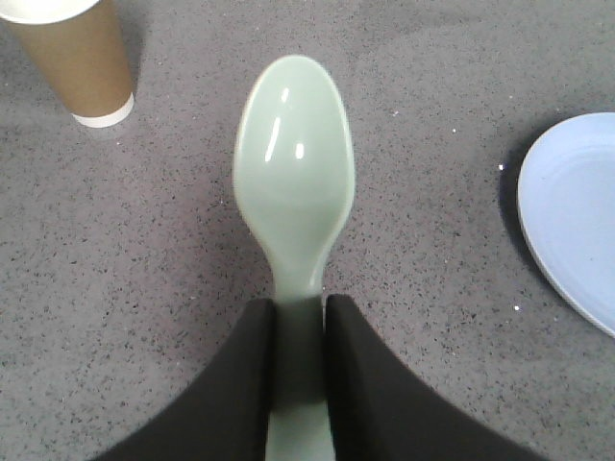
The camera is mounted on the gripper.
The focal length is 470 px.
<question>Which is farther away in this picture, the point at (228, 397) or the point at (45, 291)?</question>
<answer>the point at (45, 291)</answer>
<question>Compute the depth of the point at (452, 113) in camera coordinates. A rough figure will do.</question>
<answer>47 centimetres</answer>
<question>How far is the point at (464, 206) from where the picture was taken? A rough figure will do.</question>
<answer>42 centimetres</answer>
<question>The point at (45, 291) from the point at (189, 226), distance? A rough figure will do.</question>
<answer>12 centimetres</answer>
<question>Is the gap between the camera and the point at (214, 202) smaller than 30 centimetres? Answer yes or no.</question>
<answer>no</answer>
